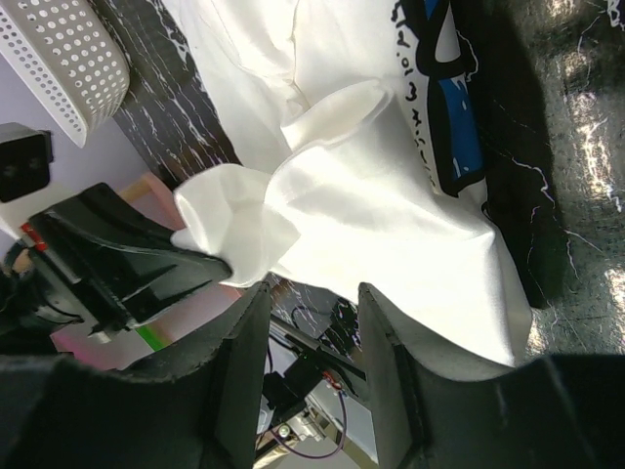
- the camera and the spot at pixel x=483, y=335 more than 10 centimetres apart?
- yes
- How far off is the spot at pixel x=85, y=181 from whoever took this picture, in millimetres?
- about 763 millimetres
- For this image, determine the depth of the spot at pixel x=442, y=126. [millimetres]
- about 157 millimetres
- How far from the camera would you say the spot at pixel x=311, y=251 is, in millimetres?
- about 256 millimetres
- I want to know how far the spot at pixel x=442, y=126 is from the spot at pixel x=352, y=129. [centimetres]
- about 3.8 centimetres
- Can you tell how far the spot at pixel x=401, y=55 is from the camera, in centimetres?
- about 14.5 centimetres
